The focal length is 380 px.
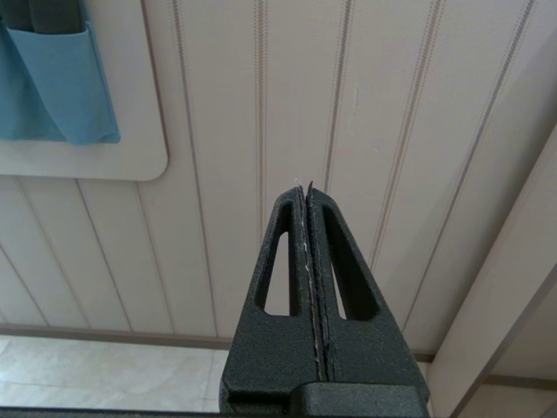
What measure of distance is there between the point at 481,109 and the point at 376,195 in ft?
0.729

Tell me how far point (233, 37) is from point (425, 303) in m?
0.719

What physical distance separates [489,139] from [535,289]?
250 mm

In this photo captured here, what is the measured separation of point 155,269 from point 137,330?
27.2 cm

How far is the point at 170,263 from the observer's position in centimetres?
85.2

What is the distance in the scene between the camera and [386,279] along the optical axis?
33.67 inches

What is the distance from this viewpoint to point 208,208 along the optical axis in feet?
2.462

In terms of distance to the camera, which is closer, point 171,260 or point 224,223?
point 224,223

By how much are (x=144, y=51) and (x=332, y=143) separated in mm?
327

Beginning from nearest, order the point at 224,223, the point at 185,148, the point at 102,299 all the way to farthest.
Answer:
the point at 185,148 < the point at 224,223 < the point at 102,299

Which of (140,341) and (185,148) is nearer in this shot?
(185,148)

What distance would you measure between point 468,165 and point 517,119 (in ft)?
0.332

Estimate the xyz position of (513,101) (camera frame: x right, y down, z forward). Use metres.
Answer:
(0.366, -0.168, 0.596)

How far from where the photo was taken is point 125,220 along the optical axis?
775mm

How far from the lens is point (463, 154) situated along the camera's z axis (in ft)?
2.153

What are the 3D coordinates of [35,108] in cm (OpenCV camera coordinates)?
(-38.2, -15.7, 58.3)

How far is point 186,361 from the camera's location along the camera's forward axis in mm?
1003

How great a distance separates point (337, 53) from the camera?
561 millimetres

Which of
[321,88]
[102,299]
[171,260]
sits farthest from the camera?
[102,299]

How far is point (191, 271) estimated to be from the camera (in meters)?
0.867

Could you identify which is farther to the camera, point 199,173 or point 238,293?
point 238,293

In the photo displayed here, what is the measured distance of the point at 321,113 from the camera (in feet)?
2.035

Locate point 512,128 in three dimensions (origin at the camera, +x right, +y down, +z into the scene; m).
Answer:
(0.382, -0.132, 0.623)
